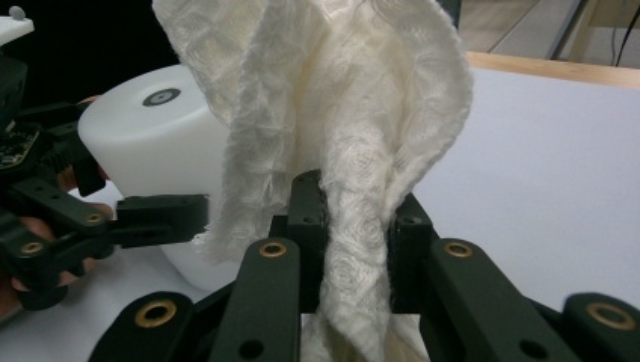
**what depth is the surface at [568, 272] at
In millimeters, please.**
186 millimeters.

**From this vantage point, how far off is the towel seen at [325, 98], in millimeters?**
93 millimeters.

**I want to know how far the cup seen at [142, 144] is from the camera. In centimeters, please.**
14 centimeters.

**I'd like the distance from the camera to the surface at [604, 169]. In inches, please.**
9 inches.

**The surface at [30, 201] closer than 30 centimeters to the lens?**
Yes.

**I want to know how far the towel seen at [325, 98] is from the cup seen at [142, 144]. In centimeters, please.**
9 centimeters.

